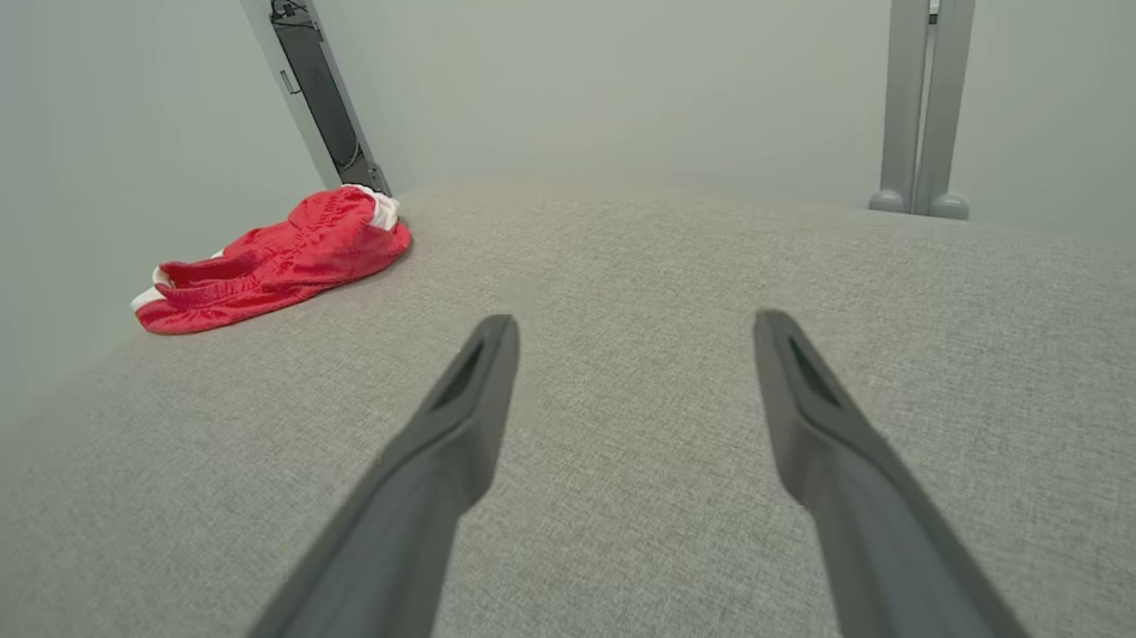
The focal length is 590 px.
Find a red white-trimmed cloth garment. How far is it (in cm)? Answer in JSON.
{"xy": [340, 239], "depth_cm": 41.5}
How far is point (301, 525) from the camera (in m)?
0.255
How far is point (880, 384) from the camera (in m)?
0.253
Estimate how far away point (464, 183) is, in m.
0.615
